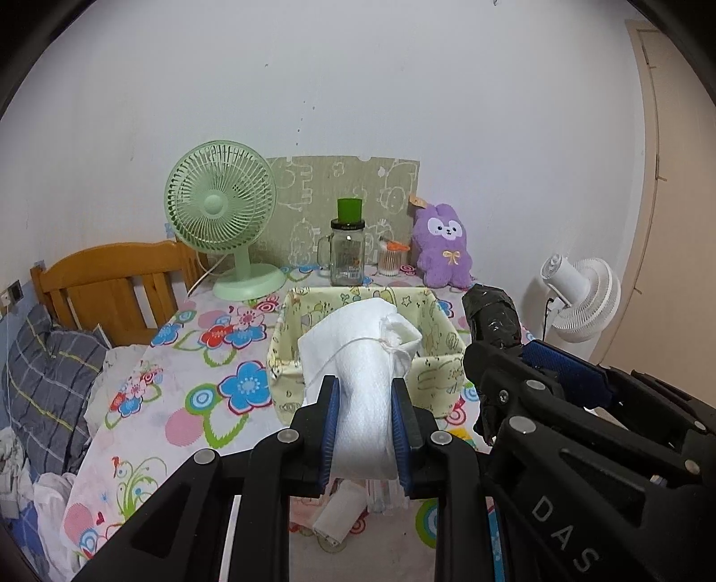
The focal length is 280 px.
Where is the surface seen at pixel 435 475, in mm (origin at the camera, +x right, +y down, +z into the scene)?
(21, 45, 65)

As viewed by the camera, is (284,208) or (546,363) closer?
(546,363)

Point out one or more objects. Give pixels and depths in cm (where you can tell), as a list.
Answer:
- purple plush toy (443, 249): 58.9 cm
- cotton swab tub (392, 260): 63.8 cm
- pale yellow fabric basket (287, 354)
- green desk fan (222, 215): 40.2 cm
- bed (54, 367)

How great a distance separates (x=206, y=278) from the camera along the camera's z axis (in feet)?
2.045

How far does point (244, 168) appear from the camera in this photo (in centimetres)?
37.8

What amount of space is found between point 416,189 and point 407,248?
0.178 m

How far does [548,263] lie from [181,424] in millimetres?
918

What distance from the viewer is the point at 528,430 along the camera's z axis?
50 mm

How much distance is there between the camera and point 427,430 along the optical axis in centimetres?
8.0

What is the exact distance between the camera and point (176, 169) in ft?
1.138

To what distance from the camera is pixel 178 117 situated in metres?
0.445

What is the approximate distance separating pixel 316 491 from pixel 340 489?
7.19 inches

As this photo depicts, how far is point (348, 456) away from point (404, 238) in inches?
26.18

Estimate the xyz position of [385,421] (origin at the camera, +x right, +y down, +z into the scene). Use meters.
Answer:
(0.009, 0.041, 0.099)

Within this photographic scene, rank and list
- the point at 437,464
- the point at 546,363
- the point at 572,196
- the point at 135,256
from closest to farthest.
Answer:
1. the point at 437,464
2. the point at 546,363
3. the point at 135,256
4. the point at 572,196

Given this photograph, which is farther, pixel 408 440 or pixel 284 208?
pixel 284 208

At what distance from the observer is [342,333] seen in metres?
0.134

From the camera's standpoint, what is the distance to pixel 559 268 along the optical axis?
61.0 centimetres
